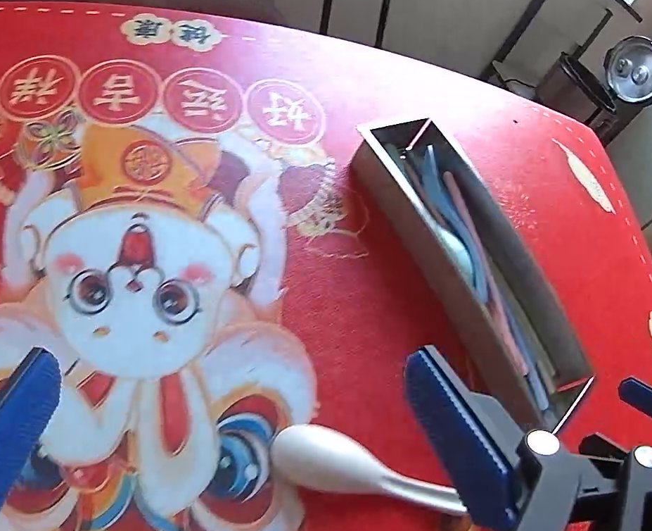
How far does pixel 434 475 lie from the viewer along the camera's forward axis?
27.1cm

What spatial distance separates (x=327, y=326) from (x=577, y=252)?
13.81 inches

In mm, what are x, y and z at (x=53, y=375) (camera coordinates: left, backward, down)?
(70, -95, 31)

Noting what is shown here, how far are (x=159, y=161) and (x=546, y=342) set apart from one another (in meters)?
0.360

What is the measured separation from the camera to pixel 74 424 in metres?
0.199

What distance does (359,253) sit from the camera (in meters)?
0.327

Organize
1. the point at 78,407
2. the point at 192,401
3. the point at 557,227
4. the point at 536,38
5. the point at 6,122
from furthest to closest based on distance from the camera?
the point at 536,38 > the point at 557,227 > the point at 6,122 > the point at 192,401 > the point at 78,407

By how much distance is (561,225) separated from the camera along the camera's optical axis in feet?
1.534

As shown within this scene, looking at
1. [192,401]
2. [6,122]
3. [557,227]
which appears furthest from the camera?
[557,227]

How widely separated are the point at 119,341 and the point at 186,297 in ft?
0.166

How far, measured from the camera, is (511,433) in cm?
8.2

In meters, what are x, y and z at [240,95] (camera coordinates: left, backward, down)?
(0.072, -0.357, -0.150)

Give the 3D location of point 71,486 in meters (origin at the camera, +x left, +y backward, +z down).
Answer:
(0.129, -0.183, 0.125)

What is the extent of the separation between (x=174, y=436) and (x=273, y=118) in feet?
0.872

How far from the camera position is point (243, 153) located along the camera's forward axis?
328mm

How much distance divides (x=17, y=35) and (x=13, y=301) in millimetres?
279

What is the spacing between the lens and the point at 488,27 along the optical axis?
1263 mm

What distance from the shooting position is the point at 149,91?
32.1 centimetres

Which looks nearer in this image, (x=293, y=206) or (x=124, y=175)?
(x=124, y=175)

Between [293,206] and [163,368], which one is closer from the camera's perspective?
[163,368]

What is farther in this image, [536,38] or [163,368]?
[536,38]

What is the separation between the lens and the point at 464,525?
262mm

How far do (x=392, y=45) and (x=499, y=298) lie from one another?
120.9cm
